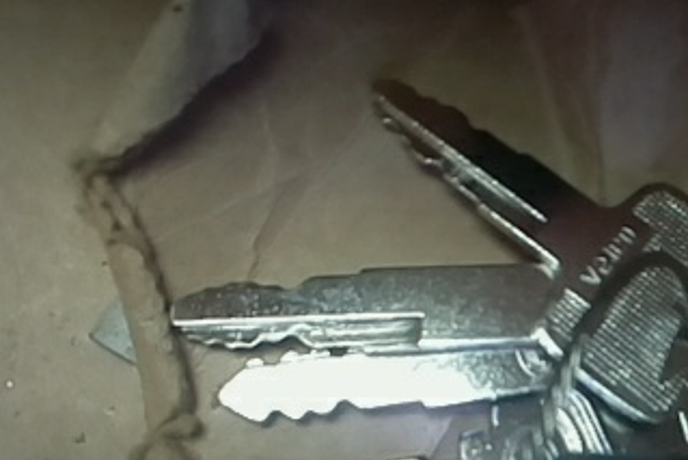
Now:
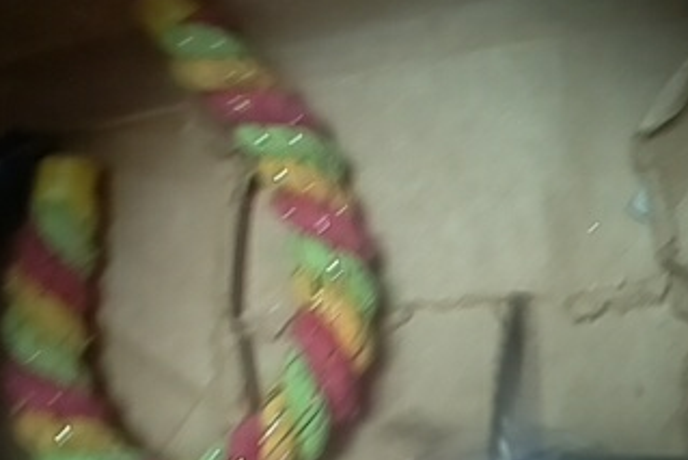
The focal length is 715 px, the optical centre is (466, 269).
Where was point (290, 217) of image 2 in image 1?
out of view
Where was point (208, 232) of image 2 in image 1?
out of view
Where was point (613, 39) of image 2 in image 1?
out of view
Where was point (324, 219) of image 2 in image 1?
out of view
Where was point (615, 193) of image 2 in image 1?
[53, 307]
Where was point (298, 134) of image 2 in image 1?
out of view
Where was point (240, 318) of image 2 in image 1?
out of view
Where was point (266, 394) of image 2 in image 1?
out of view
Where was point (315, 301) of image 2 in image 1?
out of view
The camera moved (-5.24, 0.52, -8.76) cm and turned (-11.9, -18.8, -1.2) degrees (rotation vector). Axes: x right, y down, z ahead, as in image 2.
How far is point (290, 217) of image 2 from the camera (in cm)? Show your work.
In image 1: out of view, so can't triangulate
Depth ~ 16.0 cm
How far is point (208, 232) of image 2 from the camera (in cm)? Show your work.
In image 1: out of view, so can't triangulate
Depth ~ 17.0 cm
